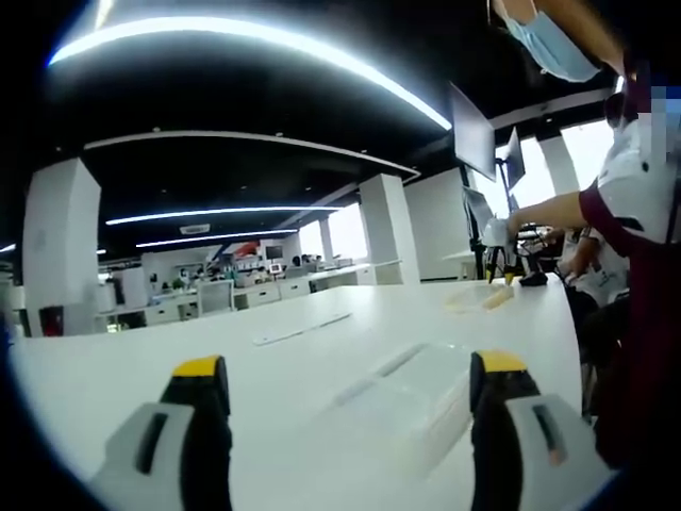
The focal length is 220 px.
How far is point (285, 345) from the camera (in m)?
0.473
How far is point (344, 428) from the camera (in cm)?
18.1
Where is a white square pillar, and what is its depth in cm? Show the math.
Position in the image: (384, 202)
Edges: (366, 234), (411, 226)
Apparent size = √((411 - 366)² + (234 - 226)²) = 46 px
Real size ≈ 104.9 cm
Distance = focal length × real size / apparent size = 220 × 104.9 / 46 = 501.7 cm
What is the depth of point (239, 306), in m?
2.412
